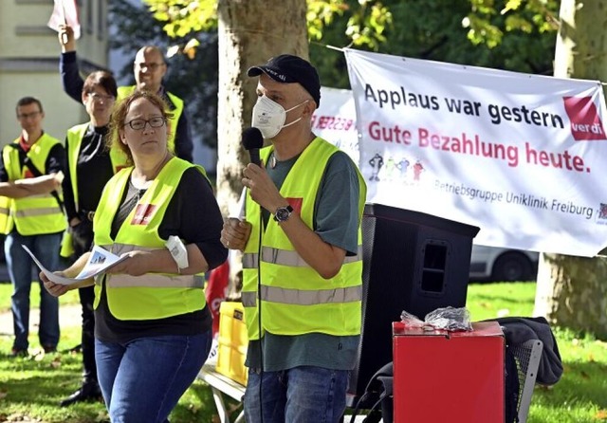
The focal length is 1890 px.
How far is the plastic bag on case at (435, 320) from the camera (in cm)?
742.5
